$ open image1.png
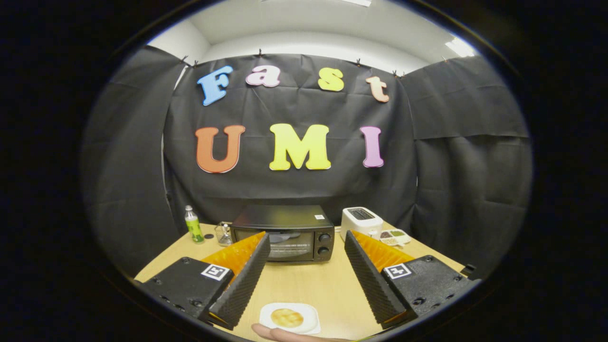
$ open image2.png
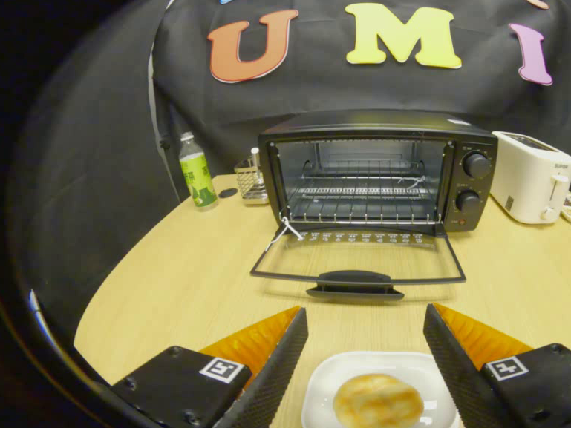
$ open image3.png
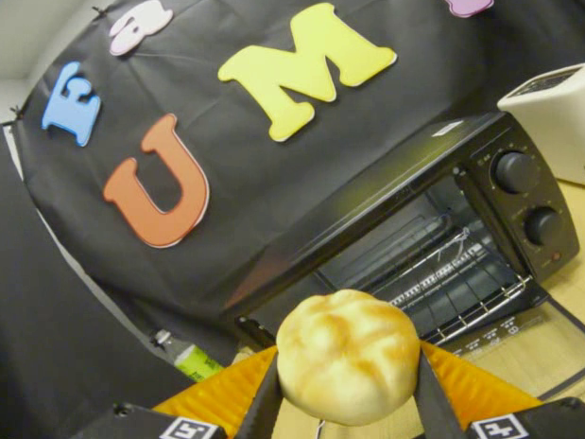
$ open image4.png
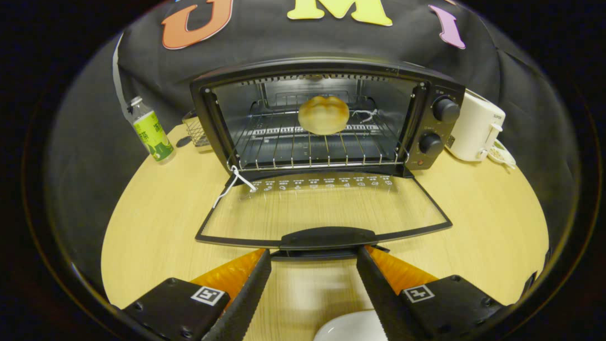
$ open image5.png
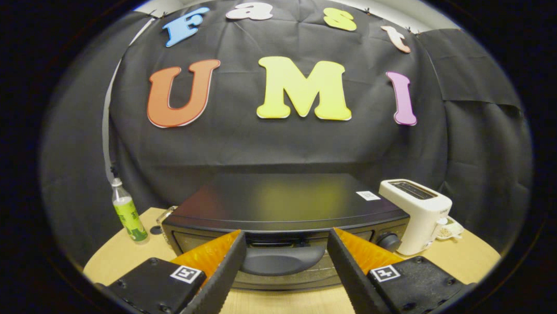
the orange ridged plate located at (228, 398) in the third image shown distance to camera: 3.6 inches
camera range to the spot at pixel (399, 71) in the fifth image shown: 22.9 inches
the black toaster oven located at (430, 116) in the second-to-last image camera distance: 7.0 inches
